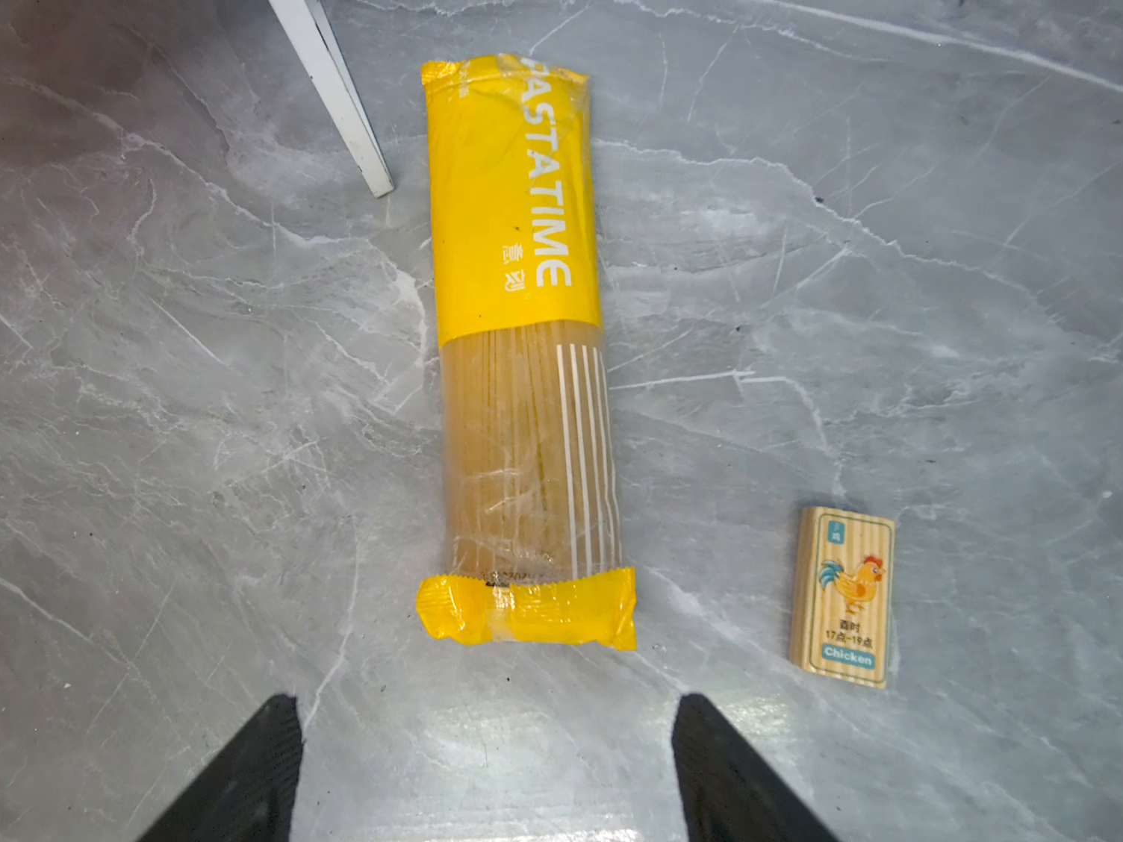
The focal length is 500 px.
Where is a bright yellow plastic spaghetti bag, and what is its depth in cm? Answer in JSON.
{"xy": [538, 583], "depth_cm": 18.9}
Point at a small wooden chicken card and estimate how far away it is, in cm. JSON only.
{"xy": [847, 543], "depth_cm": 19.8}
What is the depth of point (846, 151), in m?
0.247
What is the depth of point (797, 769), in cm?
19.8
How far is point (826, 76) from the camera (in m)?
0.257
